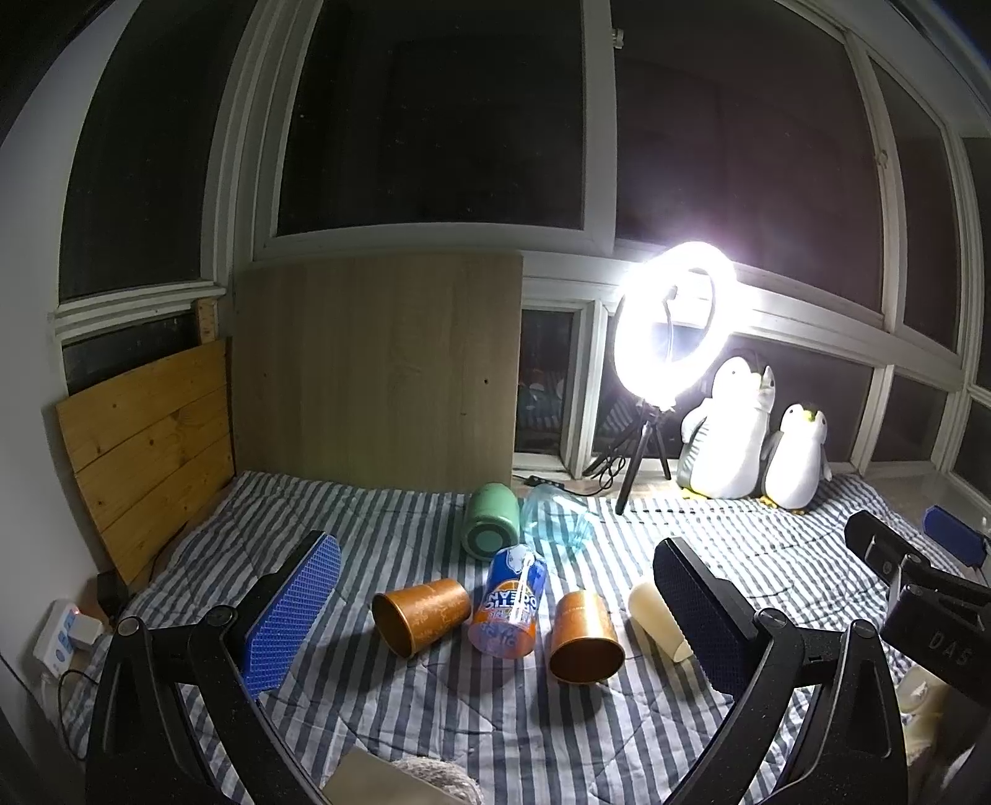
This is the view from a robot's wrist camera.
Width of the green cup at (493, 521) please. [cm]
7.6 centimeters

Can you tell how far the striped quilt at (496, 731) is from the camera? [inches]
10.1 inches

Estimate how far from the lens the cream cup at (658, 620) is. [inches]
13.2 inches

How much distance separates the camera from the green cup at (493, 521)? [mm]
473 millimeters

